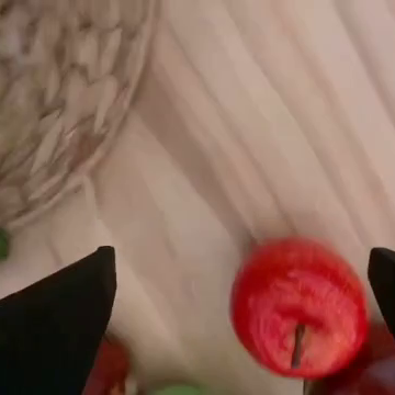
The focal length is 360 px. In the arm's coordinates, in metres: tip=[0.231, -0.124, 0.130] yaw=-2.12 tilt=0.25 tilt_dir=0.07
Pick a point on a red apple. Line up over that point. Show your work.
Red apple: at (298, 307)
Spot straight below the gripper: (260, 196)
Gap right in the picture ≈ 0.023 m
Gap up in the picture ≈ -0.051 m
Picture right, in the arm's axes = (cos(yaw), sin(yaw)) = (cos(-2.12), sin(-2.12)) = (-0.522, -0.853)
Picture up, in the arm's axes = (-sin(yaw), cos(yaw)) = (0.853, -0.522)
Move = gap right × picture right + gap up × picture up = 0.023 × (-0.522, -0.853) + (-0.051) × (0.853, -0.522) = (-0.056, 0.007) m
Target = tip + move = (0.231, -0.124) + (-0.056, 0.007) = (0.175, -0.117) m
Distance to move = √((-0.056)² + 0.007²) = 0.056 m
Lined up before moving (within 0.02 m)? 0.056 ≥ 0.02, so no
